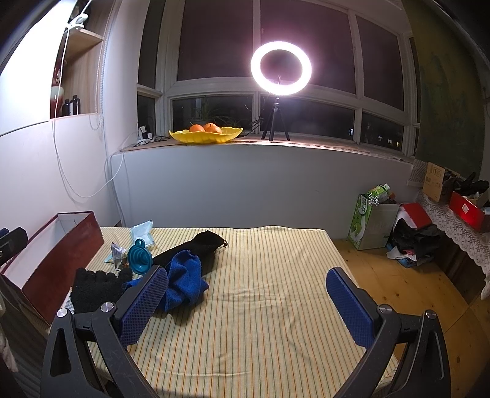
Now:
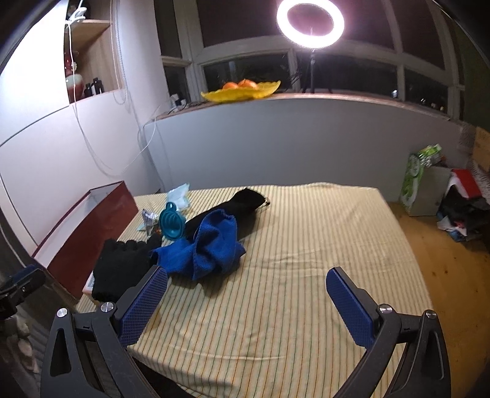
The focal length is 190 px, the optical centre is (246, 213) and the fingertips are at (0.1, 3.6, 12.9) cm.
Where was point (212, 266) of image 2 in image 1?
[182, 298]
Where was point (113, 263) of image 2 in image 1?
[88, 292]
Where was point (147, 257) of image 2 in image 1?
[121, 289]
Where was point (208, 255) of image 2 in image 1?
[178, 289]
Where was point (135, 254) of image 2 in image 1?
[108, 286]
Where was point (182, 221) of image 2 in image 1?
[150, 257]
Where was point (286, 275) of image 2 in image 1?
[244, 306]
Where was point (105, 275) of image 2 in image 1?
[82, 303]
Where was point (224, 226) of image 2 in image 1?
[190, 265]
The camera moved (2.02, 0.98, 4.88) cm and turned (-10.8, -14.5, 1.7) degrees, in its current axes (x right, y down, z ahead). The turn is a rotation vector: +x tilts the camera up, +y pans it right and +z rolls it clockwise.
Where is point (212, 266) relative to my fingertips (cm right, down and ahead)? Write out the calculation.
In image 1: (182, 298)
Lens distortion: too large to triangulate
Depth: about 24.3 cm
Right of the camera: about -4.5 cm
Down from the camera: about 7.1 cm
Offset = (right, down, depth) - fingertips = (-4.5, 7.1, 24.3) - (0.1, 3.6, 12.9) = (-4.6, 3.5, 11.4) cm
Is that point where the fingertips would close? no
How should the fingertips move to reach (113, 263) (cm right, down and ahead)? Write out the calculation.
In image 1: (88, 292)
Lens distortion: too large to triangulate
Depth: about 23.3 cm
Right of the camera: about -20.5 cm
Down from the camera: about 7.8 cm
Offset = (right, down, depth) - fingertips = (-20.5, 7.8, 23.3) - (0.1, 3.6, 12.9) = (-20.6, 4.2, 10.4) cm
Is that point where the fingertips would close? no
